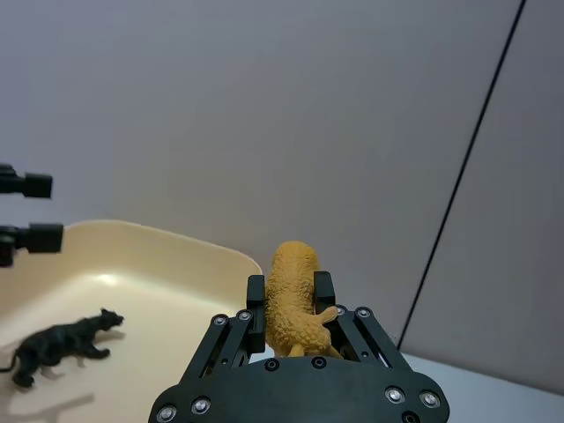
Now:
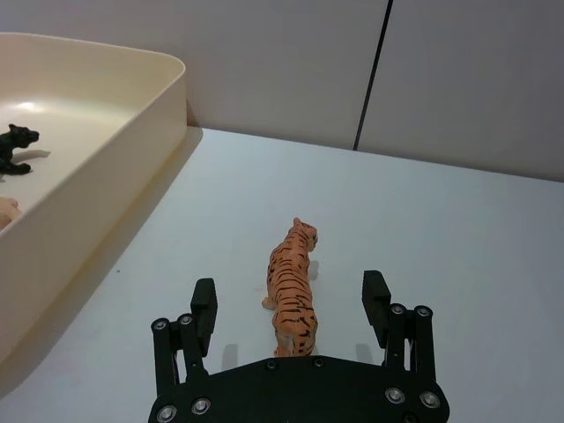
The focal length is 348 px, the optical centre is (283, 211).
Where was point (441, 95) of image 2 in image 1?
[481, 310]
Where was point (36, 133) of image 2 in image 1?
[121, 318]
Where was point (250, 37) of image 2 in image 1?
[319, 248]
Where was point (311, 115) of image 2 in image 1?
hidden
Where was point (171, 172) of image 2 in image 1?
hidden
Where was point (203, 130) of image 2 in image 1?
hidden
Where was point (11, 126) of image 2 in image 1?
[103, 310]
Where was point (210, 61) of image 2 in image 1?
hidden
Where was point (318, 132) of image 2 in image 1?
hidden
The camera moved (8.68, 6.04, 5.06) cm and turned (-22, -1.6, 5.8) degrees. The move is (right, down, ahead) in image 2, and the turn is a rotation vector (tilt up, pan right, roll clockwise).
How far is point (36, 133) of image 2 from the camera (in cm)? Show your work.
Match in image 1: (121, 318)
Lens distortion: small
Without the rotation = (121, 318) rotated by (22, 1.6, -5.8) degrees = (145, 195)
Shift in x = 145 - 36 = 109 px
Pixels from centre = 145 - 283 = -138 px
Depth = (focal length * move right - pixels from centre * move ahead) / shift = (348 * 8.68 - (-138) * 5.06) / 109 = (3020.64 - (-698.28)) / 109 = 3718.92 / 109 = 34.1 cm
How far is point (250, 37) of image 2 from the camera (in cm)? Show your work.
Match in image 1: (319, 248)
Lens distortion: small
Without the rotation = (319, 248) rotated by (22, 1.6, -5.8) degrees = (327, 107)
Shift in x = 327 - 250 = 77 px
Pixels from centre = 327 - 283 = 44 px
Depth = (focal length * move right - pixels from centre * move ahead) / shift = (348 * 8.68 - 44 * 5.06) / 77 = (3020.64 - 222.64) / 77 = 2798 / 77 = 36.3 cm
